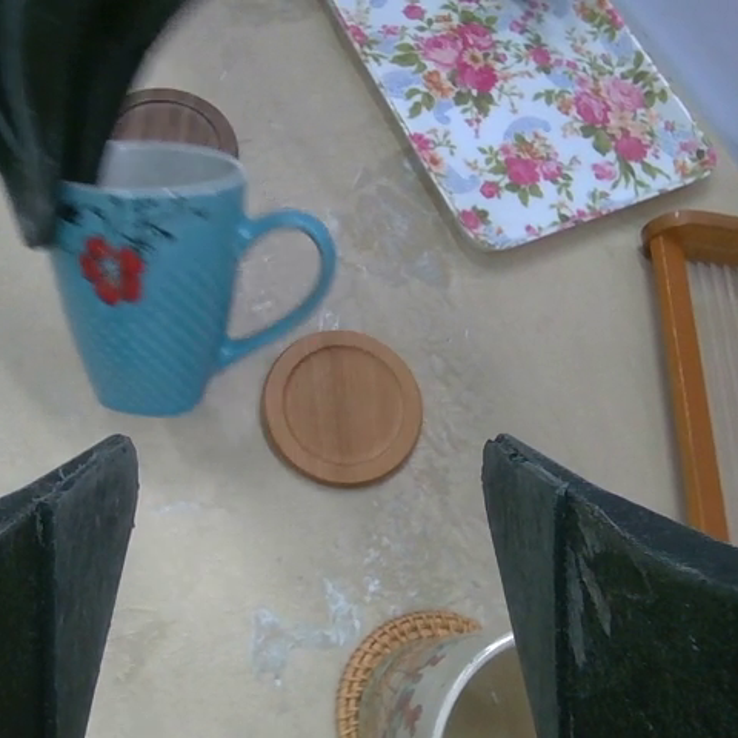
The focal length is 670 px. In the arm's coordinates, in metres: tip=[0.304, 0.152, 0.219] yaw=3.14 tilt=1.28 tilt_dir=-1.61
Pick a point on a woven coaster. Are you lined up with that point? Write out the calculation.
Woven coaster: at (378, 648)
Where the gripper would land, going straight down: (255, 561)
Error right in the picture ≈ 0.063 m
Error up in the picture ≈ -0.042 m
Picture right, in the arm's axes = (cos(yaw), sin(yaw)) = (cos(3.14), sin(3.14)) = (-1.000, 0.002)
Picture up, in the arm's axes = (-sin(yaw), cos(yaw)) = (-0.002, -1.000)
Move = error right × picture right + error up × picture up = 0.063 × (-1.000, 0.002) + (-0.042) × (-0.002, -1.000) = (-0.063, 0.042) m
New position = tip + move = (0.304, 0.152) + (-0.063, 0.042) = (0.241, 0.194) m
Length of the move = √((-0.063)² + 0.042²) = 0.076 m
Lined up (within 0.02 m)? 0.076 ≥ 0.02, so no
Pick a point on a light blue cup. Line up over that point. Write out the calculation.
Light blue cup: at (151, 329)
Where the gripper would land, going straight down: (255, 561)
Error right in the picture ≈ -0.049 m
Error up in the picture ≈ 0.073 m
Picture right, in the arm's axes = (cos(yaw), sin(yaw)) = (cos(3.14), sin(3.14)) = (-1.000, 0.002)
Picture up, in the arm's axes = (-sin(yaw), cos(yaw)) = (-0.002, -1.000)
Move = error right × picture right + error up × picture up = -0.049 × (-1.000, 0.002) + 0.073 × (-0.002, -1.000) = (0.049, -0.073) m
New position = tip + move = (0.304, 0.152) + (0.049, -0.073) = (0.353, 0.079) m
Length of the move = √(0.049² + (-0.073)²) = 0.088 m
Lined up to begin with (within 0.02 m)? 0.088 ≥ 0.02, so no
